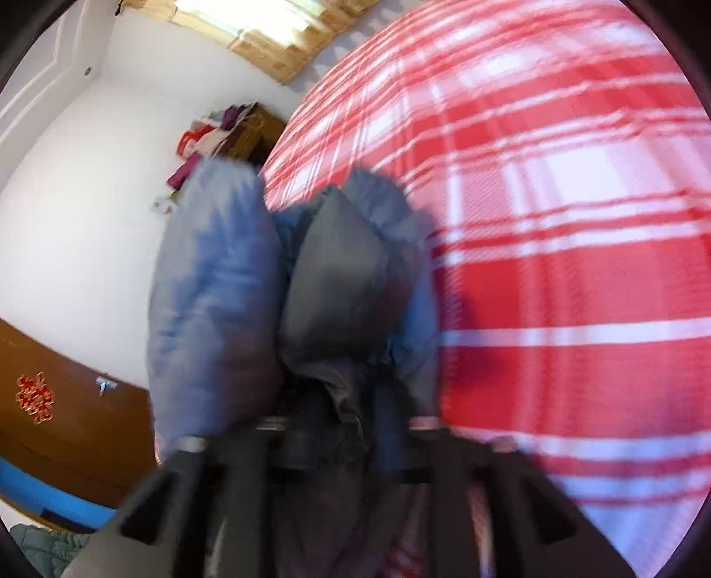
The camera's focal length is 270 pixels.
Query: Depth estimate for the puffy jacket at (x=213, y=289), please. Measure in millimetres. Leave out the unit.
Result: 105
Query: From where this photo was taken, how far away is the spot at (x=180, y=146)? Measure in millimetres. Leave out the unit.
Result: 1669
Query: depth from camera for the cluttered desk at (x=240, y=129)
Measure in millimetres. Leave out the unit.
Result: 1603
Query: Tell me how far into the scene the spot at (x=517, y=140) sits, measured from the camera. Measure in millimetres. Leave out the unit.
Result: 118
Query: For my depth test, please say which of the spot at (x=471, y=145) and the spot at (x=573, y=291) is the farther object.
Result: spot at (x=471, y=145)
